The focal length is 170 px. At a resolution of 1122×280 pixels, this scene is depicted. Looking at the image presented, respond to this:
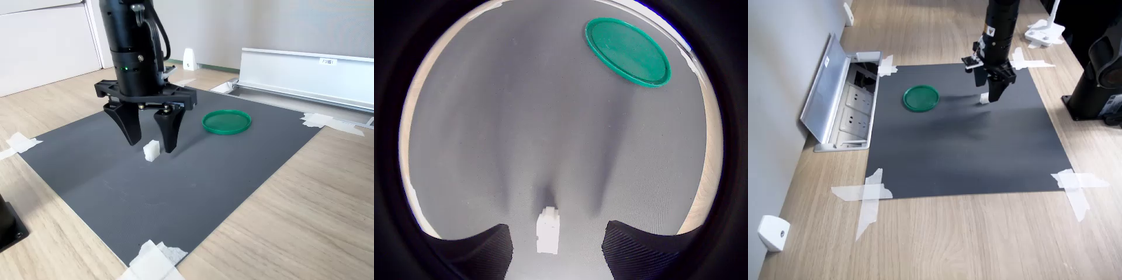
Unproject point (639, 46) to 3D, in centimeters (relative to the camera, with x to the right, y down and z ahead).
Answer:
(7.0, -9.1, 10.2)

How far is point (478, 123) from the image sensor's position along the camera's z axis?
0.099m

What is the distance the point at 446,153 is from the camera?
0.320 ft

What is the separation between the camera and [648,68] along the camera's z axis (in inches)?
3.99

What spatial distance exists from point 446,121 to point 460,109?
0.067 ft

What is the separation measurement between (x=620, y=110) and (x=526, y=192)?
0.261 ft

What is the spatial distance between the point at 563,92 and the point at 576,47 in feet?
0.137

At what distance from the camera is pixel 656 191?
9.9cm

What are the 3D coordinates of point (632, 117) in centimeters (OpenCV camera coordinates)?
(4.7, -1.8, 10.0)

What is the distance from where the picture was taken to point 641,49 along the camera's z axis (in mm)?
102

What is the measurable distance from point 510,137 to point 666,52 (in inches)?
7.18

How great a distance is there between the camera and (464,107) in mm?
99

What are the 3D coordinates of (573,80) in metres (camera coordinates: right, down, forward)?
(0.007, -0.042, 0.101)

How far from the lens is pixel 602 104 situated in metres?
0.100

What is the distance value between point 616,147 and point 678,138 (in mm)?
64

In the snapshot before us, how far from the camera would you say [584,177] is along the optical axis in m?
0.098

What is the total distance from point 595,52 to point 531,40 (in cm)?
5.2

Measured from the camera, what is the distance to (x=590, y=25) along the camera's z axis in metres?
0.098
